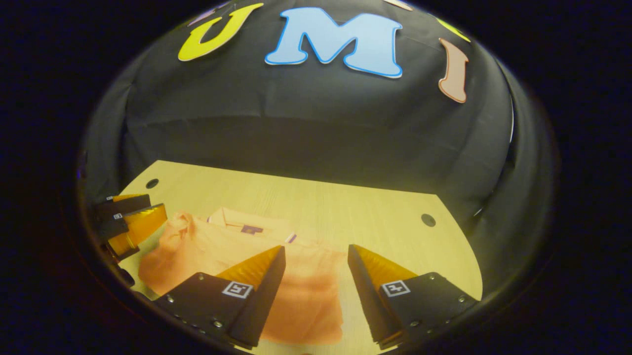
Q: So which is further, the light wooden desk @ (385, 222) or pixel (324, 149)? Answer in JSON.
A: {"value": "pixel (324, 149)"}
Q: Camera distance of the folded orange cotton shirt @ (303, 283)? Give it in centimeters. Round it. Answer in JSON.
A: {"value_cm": 20}
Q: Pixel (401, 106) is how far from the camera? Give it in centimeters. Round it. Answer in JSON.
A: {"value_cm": 34}
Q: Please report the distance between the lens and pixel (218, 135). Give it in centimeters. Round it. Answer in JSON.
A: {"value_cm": 39}
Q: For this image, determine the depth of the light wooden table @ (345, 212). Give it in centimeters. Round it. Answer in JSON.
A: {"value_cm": 37}
